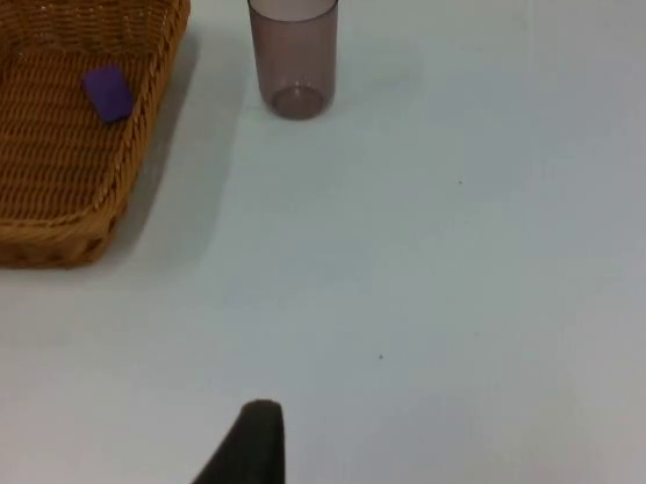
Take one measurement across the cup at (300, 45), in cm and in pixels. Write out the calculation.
Physical size ~ 6.3 cm
Opposite edges: (253, 45), (335, 45)
Apparent size = 335 - 253 = 82 px
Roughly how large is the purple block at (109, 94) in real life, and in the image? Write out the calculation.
Physical size ~ 4.5 cm
Opposite edges: (97, 68), (121, 119)
Apparent size = sqrt((121 - 97)**2 + (119 - 68)**2) = 56 px
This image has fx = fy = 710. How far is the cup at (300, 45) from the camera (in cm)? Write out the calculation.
Depth = focal length * physical size / apparent size = 710 * 6.3 / 82 = 54.5 cm
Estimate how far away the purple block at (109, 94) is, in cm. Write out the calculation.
Depth = focal length * physical size / apparent size = 710 * 4.5 / 56 = 57.1 cm
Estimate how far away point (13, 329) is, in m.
0.463
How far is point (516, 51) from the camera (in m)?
0.652
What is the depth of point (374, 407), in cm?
42.0
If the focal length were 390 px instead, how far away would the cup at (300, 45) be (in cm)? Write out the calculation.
Depth = focal length * physical size / apparent size = 390 * 6.3 / 82 = 30.0 cm
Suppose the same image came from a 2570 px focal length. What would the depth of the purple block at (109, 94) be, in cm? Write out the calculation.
Depth = focal length * physical size / apparent size = 2570 * 4.5 / 56 = 206.5 cm
